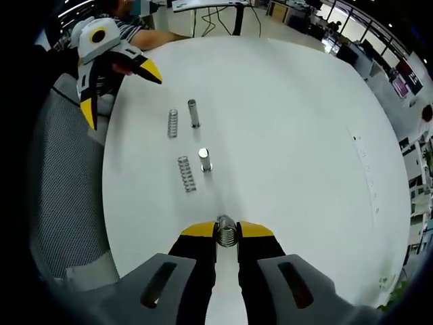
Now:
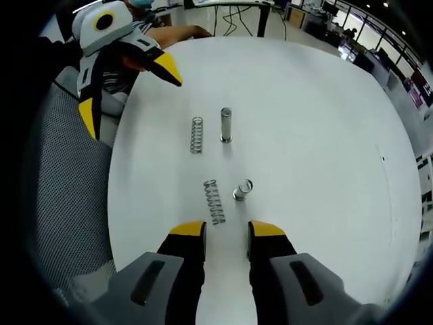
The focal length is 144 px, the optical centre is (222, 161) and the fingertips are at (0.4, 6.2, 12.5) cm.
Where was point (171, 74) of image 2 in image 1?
[153, 75]
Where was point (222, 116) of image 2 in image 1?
[189, 105]
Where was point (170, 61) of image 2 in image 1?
[152, 65]
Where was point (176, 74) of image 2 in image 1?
[157, 75]
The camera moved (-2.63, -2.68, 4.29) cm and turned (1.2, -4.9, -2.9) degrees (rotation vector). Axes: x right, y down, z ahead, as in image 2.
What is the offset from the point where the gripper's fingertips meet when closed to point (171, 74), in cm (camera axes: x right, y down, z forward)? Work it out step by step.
In image 1: (153, 75)
Lens distortion: too large to triangulate
Estimated depth ≈ 13.2 cm
Right of the camera ≈ -5.6 cm
Down from the camera ≈ -9.6 cm
Offset = (right, down, depth) − fingertips = (-5.6, -9.6, 13.2) − (0.4, 6.2, 12.5) = (-6.0, -15.8, 0.7) cm
Is that point where the fingertips would close? no
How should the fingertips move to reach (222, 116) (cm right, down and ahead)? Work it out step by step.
In image 1: (189, 105)
Lens distortion: too large to triangulate
Estimated depth ≈ 14.6 cm
Right of the camera ≈ 0.1 cm
Down from the camera ≈ -4.7 cm
Offset = (right, down, depth) − fingertips = (0.1, -4.7, 14.6) − (0.4, 6.2, 12.5) = (-0.3, -10.9, 2.1) cm
Is that point where the fingertips would close? no
